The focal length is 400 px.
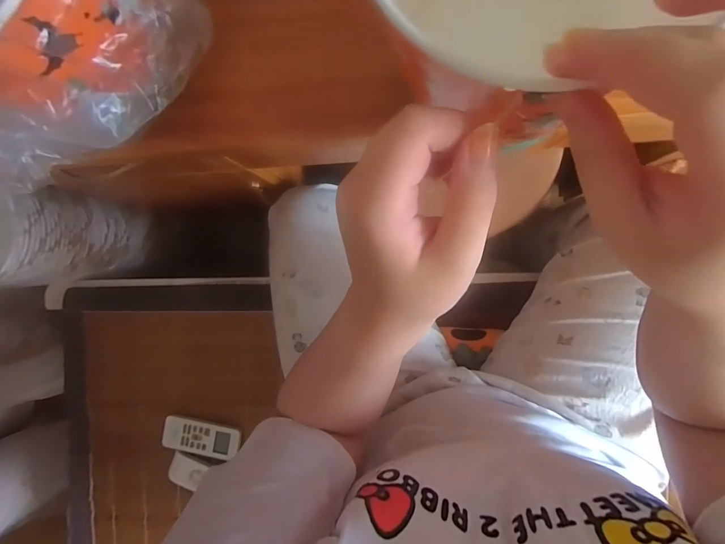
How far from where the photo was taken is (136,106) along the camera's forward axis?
0.277m

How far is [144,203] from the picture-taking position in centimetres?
81.3

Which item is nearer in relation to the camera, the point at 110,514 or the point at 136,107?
the point at 136,107

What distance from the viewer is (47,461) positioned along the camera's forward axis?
0.884m

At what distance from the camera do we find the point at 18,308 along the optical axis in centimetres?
69.7

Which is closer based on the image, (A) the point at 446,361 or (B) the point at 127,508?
(A) the point at 446,361

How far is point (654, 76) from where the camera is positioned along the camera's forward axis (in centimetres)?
11.2

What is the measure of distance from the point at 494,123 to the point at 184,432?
70.4 centimetres

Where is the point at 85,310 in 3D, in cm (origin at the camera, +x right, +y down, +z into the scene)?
(-48.5, 6.7, 69.8)

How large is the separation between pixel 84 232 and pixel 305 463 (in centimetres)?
57.8

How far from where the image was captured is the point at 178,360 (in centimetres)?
68.8

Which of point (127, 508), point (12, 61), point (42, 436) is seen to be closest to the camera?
point (12, 61)

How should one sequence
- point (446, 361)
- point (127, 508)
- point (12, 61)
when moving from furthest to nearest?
point (127, 508), point (446, 361), point (12, 61)

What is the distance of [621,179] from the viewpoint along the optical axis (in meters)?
0.155

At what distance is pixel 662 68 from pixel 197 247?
119.7 cm

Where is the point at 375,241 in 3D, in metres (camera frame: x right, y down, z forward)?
(0.006, -0.014, 0.179)

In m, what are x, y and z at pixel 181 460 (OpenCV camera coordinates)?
(-0.314, 0.327, 0.691)

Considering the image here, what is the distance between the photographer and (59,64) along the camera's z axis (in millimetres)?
228

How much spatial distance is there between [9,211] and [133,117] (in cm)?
43.4

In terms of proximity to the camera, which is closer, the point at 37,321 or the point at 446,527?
the point at 446,527

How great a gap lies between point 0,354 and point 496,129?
83.0 cm

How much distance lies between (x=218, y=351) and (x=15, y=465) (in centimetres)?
59.6

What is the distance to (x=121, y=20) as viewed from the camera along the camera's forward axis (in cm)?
24.5
